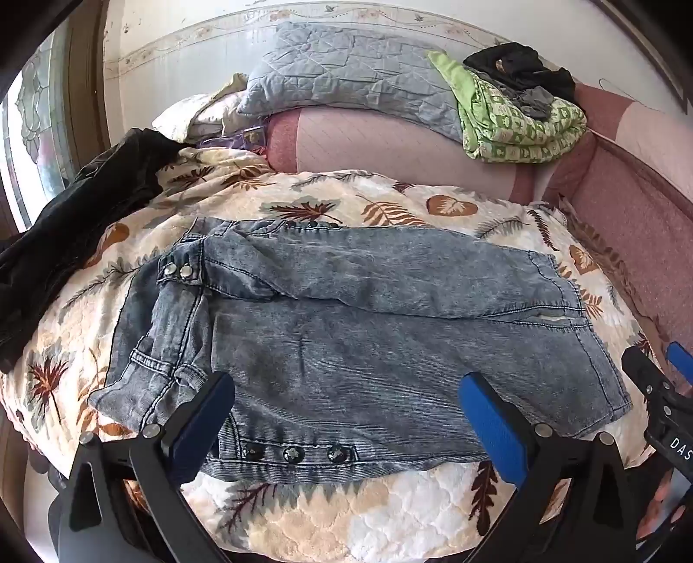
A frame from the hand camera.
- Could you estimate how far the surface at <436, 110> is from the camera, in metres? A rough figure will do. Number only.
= 0.51
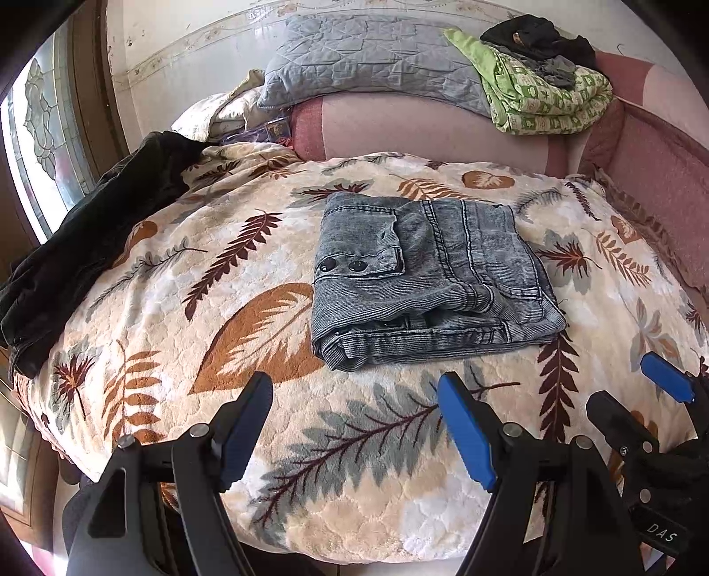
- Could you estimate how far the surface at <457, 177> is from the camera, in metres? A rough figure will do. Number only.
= 0.48
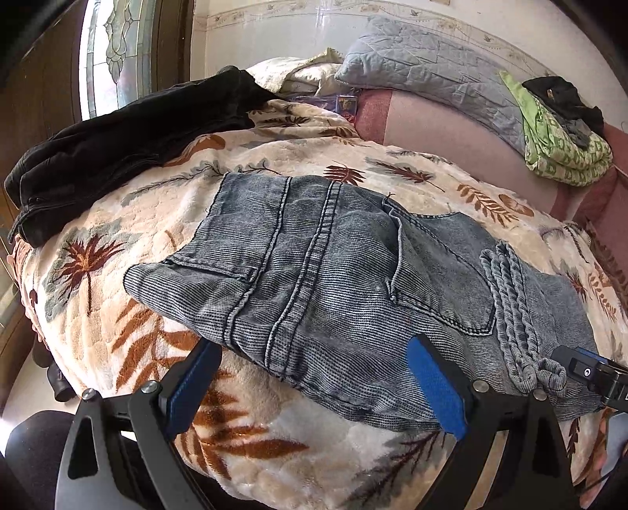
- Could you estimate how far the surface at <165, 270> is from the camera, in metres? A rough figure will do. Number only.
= 0.11
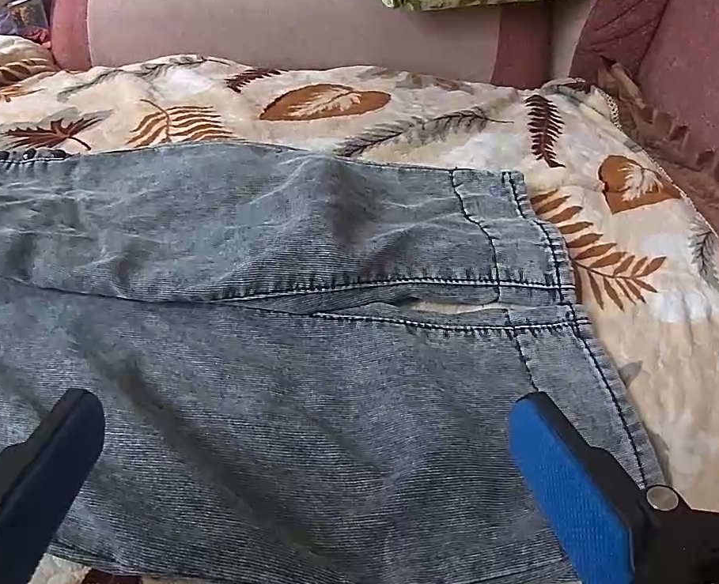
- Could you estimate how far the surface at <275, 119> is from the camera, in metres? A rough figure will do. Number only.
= 0.47
